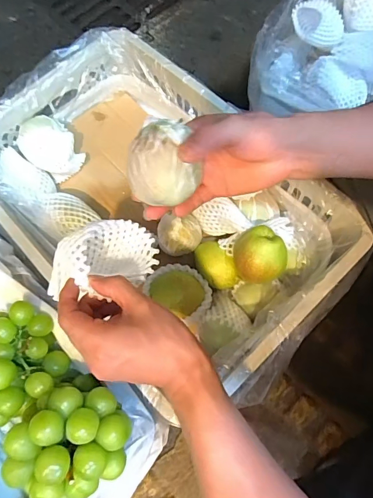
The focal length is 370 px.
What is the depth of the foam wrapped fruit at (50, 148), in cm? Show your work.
Edge pixels: (20, 124), (80, 169)
True size ≈ 12.6 cm
Apparent size = √((80 - 20)² + (169 - 124)²) = 75 px
Distance from the camera = focal length × true size / apparent size = 370 × 12.6 / 75 = 62.2 cm
